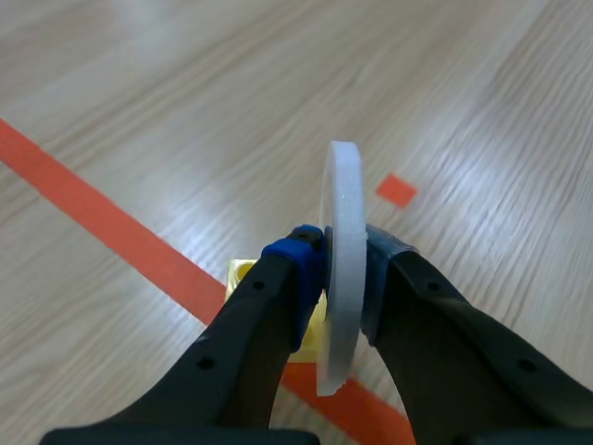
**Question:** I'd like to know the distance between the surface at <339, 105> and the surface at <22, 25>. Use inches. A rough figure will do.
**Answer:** About 10in.

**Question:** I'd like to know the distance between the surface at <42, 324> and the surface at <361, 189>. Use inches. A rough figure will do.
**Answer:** About 6in.

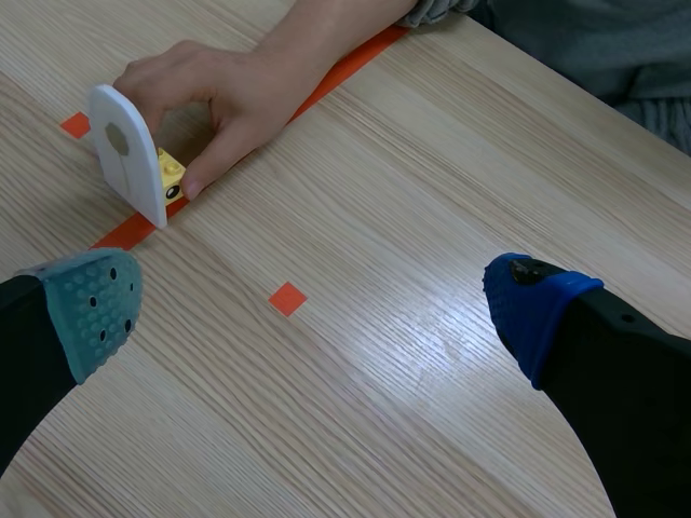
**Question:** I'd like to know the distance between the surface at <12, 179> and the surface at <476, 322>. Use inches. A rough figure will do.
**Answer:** About 14in.

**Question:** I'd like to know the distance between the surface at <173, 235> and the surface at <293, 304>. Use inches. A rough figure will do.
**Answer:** About 4in.

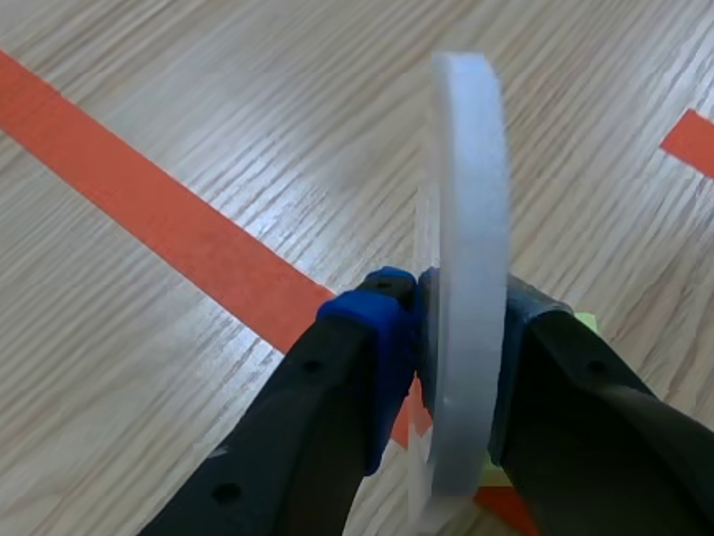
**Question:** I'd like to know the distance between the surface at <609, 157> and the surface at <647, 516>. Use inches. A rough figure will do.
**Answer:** About 5in.

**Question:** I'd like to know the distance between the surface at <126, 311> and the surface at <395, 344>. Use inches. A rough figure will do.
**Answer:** About 3in.

